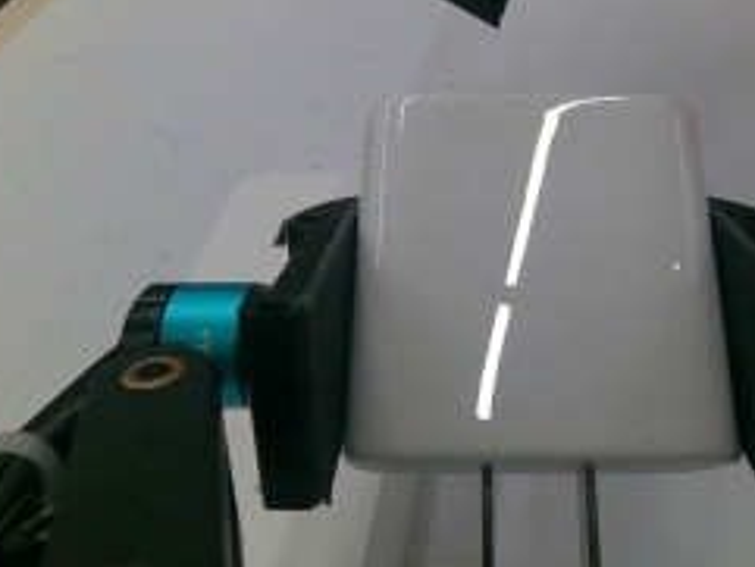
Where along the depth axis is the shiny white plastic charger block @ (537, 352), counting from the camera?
9.1 centimetres
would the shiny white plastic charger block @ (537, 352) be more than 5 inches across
no
